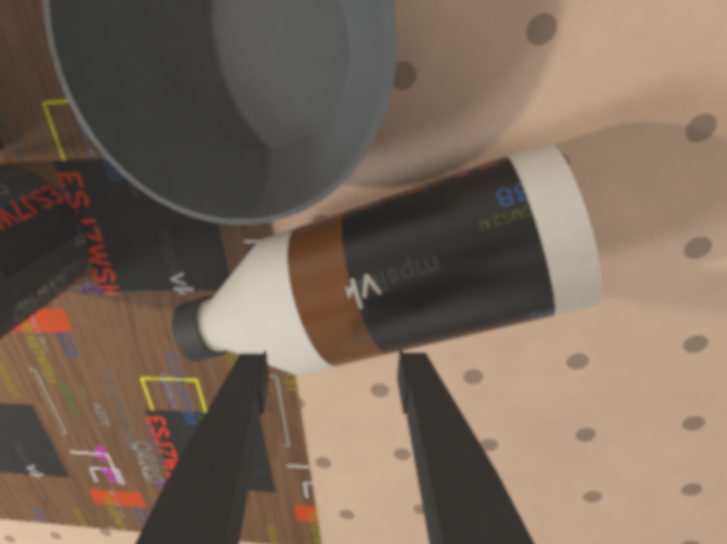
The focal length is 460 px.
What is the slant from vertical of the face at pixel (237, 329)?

About 57 degrees.

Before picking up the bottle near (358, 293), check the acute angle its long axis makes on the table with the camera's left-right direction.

About 20 degrees.

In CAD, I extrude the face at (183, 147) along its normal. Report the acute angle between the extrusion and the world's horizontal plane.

About 33 degrees.

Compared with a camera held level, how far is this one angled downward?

About 63 degrees.

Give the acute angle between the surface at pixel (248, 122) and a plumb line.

About 90 degrees.

